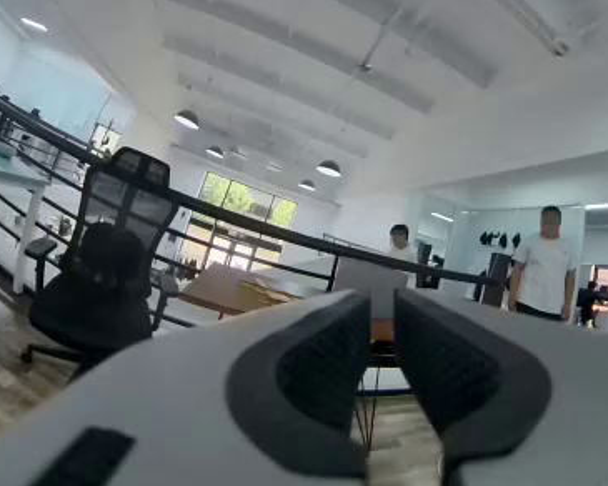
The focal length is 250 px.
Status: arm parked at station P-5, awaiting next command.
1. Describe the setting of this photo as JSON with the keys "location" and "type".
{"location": "indoors", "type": "open office or workspace"}
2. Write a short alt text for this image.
A gripper's view of a bright, open workspace with an office chair, a black railing and two people in white shirts.
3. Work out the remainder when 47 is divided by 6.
5
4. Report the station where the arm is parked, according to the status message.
P-5
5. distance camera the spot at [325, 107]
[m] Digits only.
4.85
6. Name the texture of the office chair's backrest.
See-through mesh
